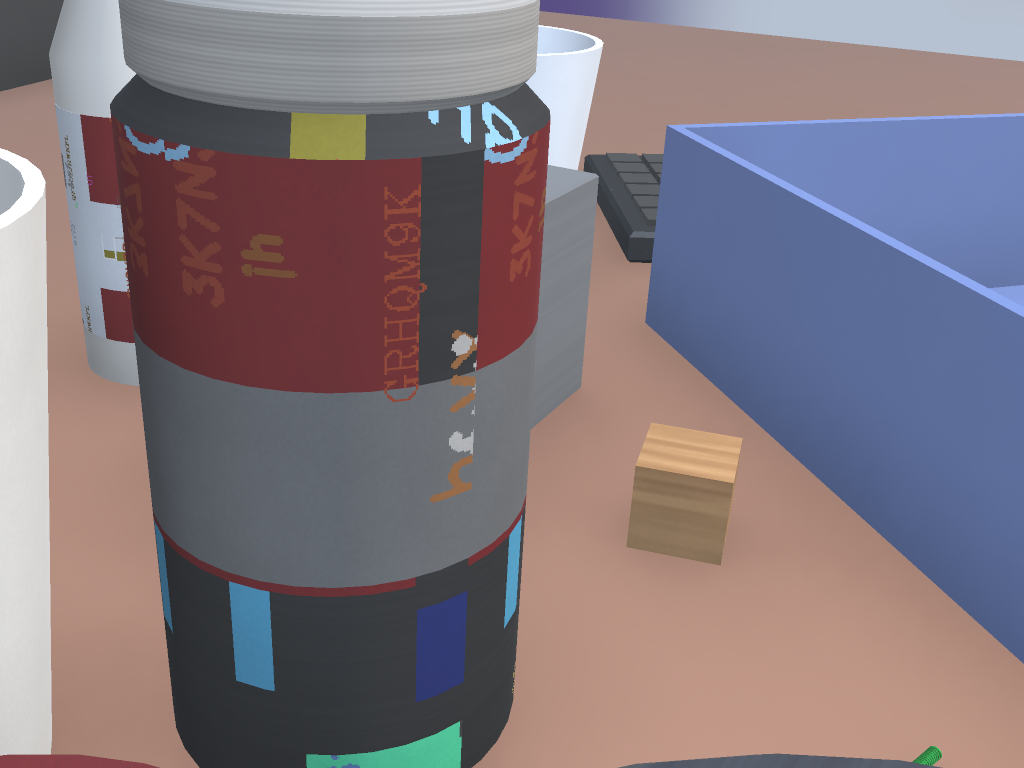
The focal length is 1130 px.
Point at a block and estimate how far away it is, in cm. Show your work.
Position in the image: (683, 493)
Edge pixels: (671, 555), (693, 430)
Size in pixels = sqrt((693 - 671)**2 + (555 - 430)**2) = 127 px
True size ~ 3.3 cm
Distance from the camera = focal length * true size / size in pixels = 1130 * 3.3 / 127 = 29.4 cm
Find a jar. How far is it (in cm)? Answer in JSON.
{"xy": [335, 365], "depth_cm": 16.4}
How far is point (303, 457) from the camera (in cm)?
17.0
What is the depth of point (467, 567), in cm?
19.1
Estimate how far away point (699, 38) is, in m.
1.048
